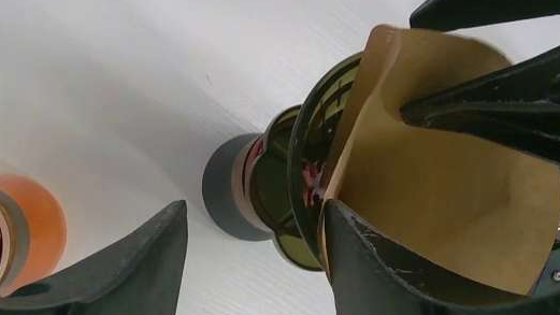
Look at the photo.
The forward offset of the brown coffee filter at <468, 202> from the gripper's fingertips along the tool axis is 0.7 inches.
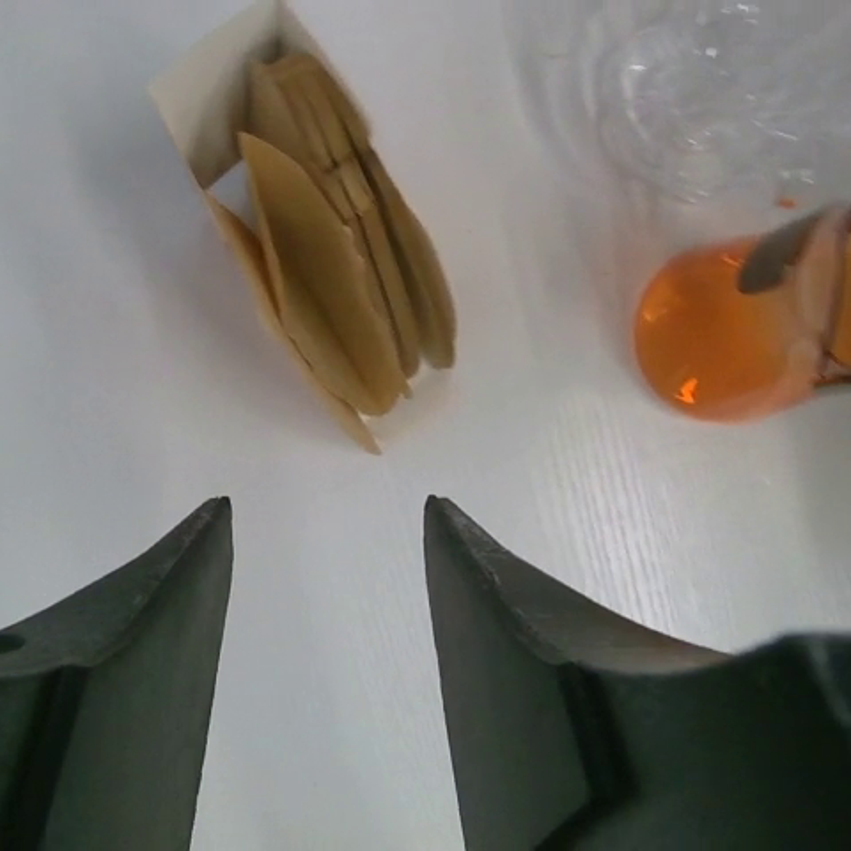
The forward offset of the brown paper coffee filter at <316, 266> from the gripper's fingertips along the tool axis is 5.1 inches.
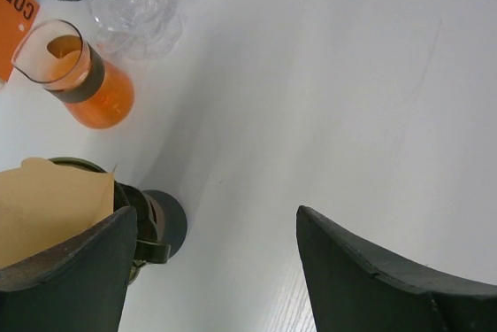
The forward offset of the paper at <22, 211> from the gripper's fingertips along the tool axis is 1.0 inches.
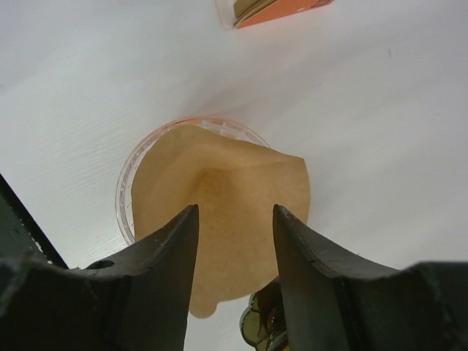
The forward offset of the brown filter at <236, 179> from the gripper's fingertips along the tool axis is 1.6 inches.
